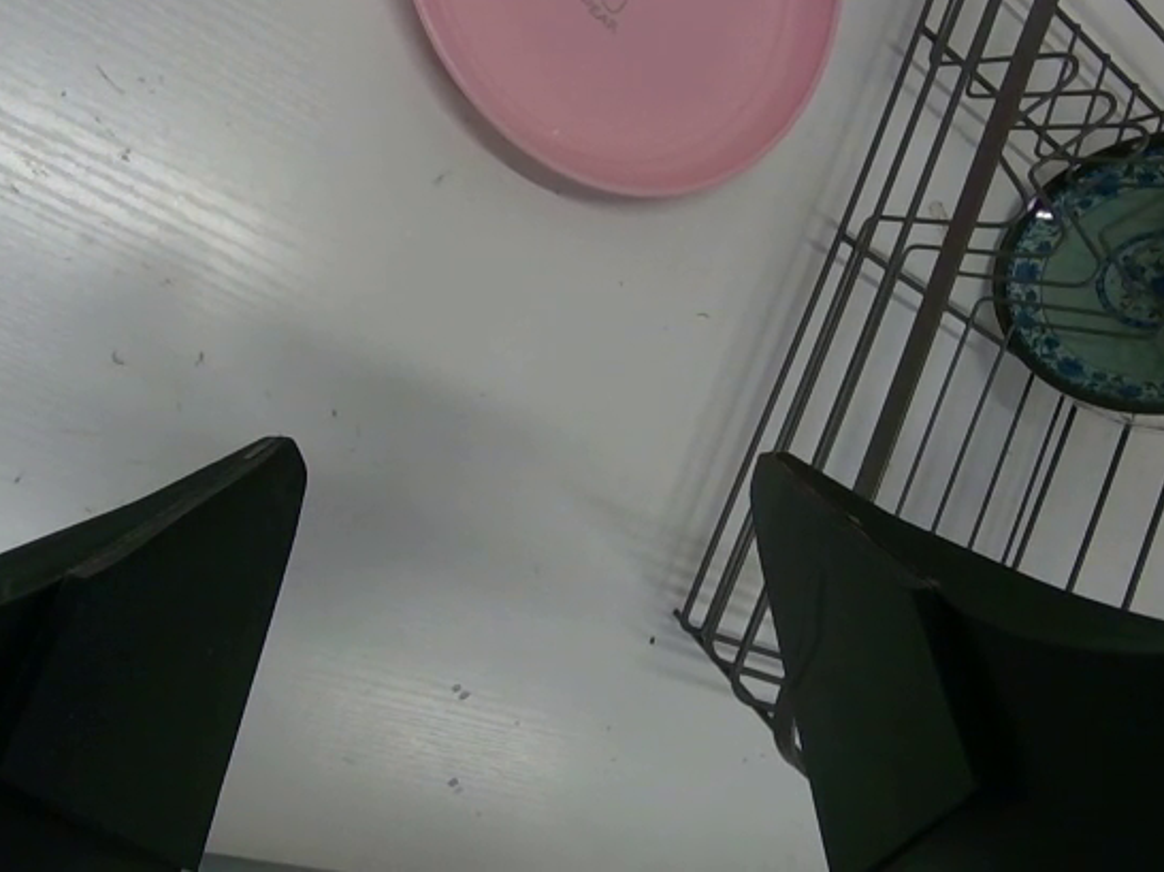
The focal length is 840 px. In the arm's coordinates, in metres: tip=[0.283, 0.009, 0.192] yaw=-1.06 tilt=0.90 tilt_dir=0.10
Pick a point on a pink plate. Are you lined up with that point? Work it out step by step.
Pink plate: at (629, 7)
Spot straight below the gripper: (325, 376)
Error right in the picture ~ 0.125 m
Error up in the picture ~ 0.149 m
Picture right, in the arm's axes = (cos(yaw), sin(yaw)) = (cos(-1.06), sin(-1.06)) = (0.489, -0.872)
Picture up, in the arm's axes = (-sin(yaw), cos(yaw)) = (0.872, 0.489)
Move = error right * picture right + error up * picture up = 0.125 * (0.489, -0.872) + 0.149 * (0.872, 0.489) = (0.191, -0.036) m
New position = tip + move = (0.283, 0.009) + (0.191, -0.036) = (0.474, -0.027) m
Length of the move = sqrt(0.191**2 + (-0.036)**2) = 0.194 m
Lined up (within 0.02 m)? 0.194 >= 0.02, so no
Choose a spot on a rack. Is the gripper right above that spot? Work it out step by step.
Rack: at (943, 429)
Spot straight below the gripper: (325, 376)
Error right in the picture ~ 0.330 m
Error up in the picture ~ -0.043 m
Picture right, in the arm's axes = (cos(yaw), sin(yaw)) = (cos(-1.06), sin(-1.06)) = (0.489, -0.872)
Picture up, in the arm's axes = (-sin(yaw), cos(yaw)) = (0.872, 0.489)
Move = error right * picture right + error up * picture up = 0.330 * (0.489, -0.872) + (-0.043) * (0.872, 0.489) = (0.124, -0.309) m
New position = tip + move = (0.283, 0.009) + (0.124, -0.309) = (0.407, -0.300) m
Length of the move = sqrt(0.124**2 + (-0.309)**2) = 0.333 m
Lined up (within 0.02 m)? 0.333 >= 0.02, so no
